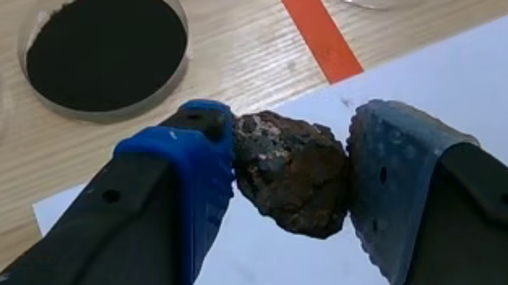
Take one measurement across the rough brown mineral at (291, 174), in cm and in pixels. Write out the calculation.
Physical span ≈ 2.7 cm
Opposite edges: (288, 230), (294, 120)
Span in the image = √((294 - 288)² + (230 - 120)²) = 110 px
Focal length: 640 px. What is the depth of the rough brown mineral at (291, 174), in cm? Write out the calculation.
Depth = focal length × physical span / span in the image = 640 × 2.7 / 110 = 15.7 cm
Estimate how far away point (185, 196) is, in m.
0.12
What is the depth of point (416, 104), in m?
0.32
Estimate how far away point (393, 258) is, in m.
0.13
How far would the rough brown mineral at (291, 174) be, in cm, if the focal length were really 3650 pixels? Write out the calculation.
Depth = focal length × physical span / span in the image = 3650 × 2.7 / 110 = 89.6 cm
